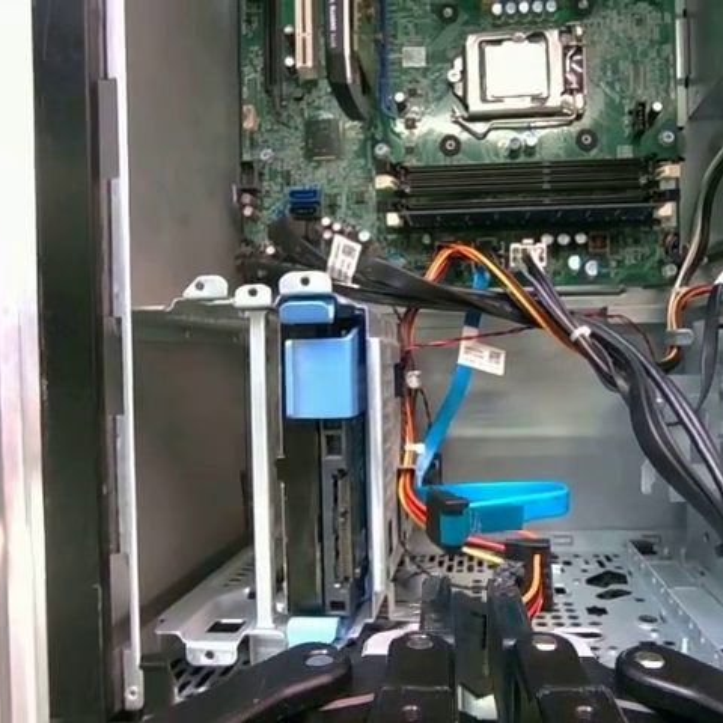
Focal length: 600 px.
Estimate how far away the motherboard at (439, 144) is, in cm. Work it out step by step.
True size ≈ 24.3 cm
Endpoints: (243, 144), (678, 144)
Size in the image = 678 − 243 = 435 px
Depth = focal length × true size ÷ size in the image = 600 × 24.3 ÷ 435 = 33.5 cm
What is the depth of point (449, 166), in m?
0.33
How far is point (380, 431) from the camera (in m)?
0.21
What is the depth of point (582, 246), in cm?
32.5
